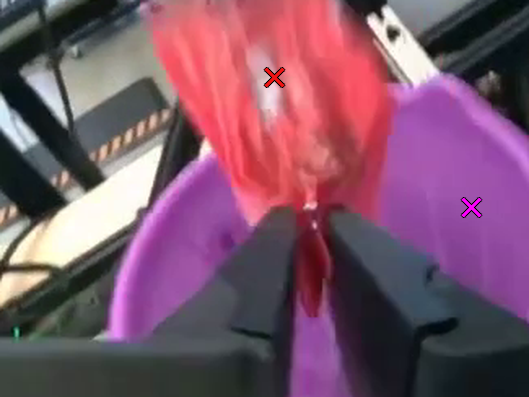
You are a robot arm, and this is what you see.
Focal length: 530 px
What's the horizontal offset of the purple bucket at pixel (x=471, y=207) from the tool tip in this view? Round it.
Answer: Right: 8 cm.
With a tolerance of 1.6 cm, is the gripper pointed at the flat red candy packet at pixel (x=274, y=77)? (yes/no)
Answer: No.
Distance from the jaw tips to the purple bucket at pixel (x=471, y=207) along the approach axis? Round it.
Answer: About 10 cm.
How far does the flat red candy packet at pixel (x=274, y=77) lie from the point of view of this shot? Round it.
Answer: About 12 cm.
